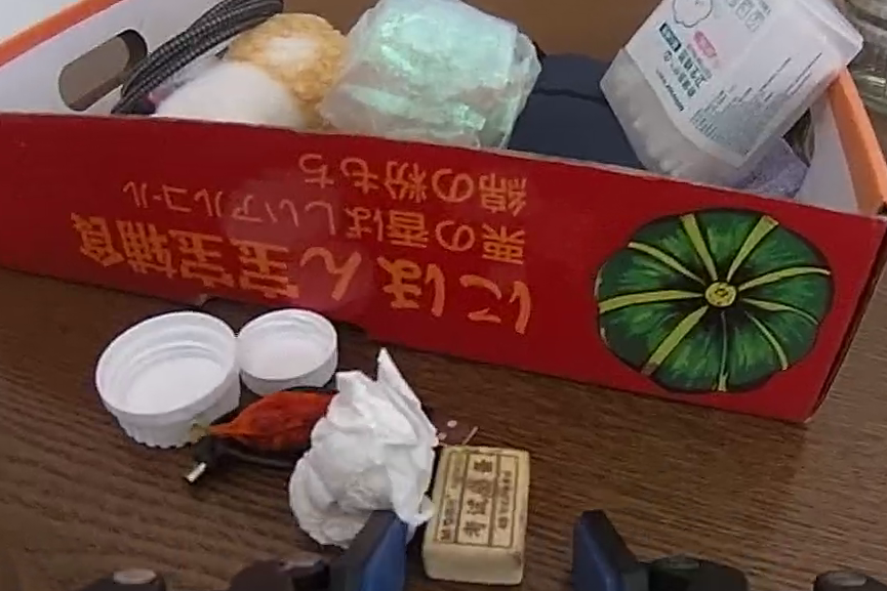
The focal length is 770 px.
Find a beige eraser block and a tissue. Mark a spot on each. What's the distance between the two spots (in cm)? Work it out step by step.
Beige eraser block: at (479, 489), depth: about 15.8 cm
Tissue: at (371, 452), depth: about 15.0 cm
Gap in the image plane: about 2.3 cm
Depth gap = 15.8 - 15.0 = 0.8 cm
Straight-line distance = sqrt(gap in the image plane^2 + depth gap^2) = sqrt(2.3^2 + 0.8^2) = 2.4 cm
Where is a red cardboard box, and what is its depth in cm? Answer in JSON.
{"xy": [610, 277], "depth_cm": 18.7}
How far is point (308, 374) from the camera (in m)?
0.20
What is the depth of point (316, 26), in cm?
27.6
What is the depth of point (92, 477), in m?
0.18
